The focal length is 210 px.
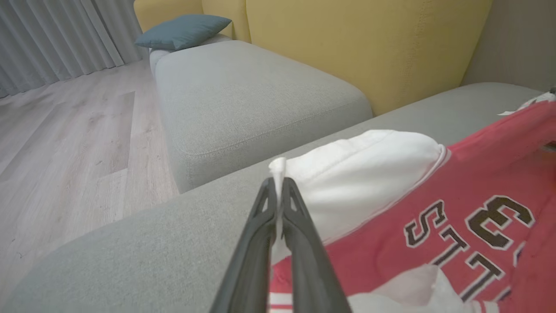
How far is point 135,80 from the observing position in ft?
6.953

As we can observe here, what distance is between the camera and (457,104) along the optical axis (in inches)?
16.85

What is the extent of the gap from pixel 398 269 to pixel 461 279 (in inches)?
2.04

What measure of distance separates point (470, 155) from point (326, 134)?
345 mm

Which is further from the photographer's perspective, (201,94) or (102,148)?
(102,148)

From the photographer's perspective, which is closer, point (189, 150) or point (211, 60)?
point (189, 150)

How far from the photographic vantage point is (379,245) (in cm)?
20.9

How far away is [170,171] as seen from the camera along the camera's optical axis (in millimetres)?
945

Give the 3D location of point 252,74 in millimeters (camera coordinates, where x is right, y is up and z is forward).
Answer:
(-85, 299, 696)

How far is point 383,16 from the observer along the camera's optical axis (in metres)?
0.523

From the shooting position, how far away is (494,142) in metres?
0.221

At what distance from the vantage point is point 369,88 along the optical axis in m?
0.641

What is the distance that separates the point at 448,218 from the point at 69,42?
3.800m

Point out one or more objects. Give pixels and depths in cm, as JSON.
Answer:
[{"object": "white sleeve", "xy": [360, 174], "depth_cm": 12.4}, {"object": "blue pillow", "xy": [182, 30], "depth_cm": 126.8}, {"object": "yellow backrest", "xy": [347, 43], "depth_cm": 65.4}]

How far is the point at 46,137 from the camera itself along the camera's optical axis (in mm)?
1358

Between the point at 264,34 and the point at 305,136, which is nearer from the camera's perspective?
the point at 305,136

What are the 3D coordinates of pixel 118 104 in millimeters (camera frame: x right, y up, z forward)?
(-1272, 492, 1655)

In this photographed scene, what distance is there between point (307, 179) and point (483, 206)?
0.243 meters
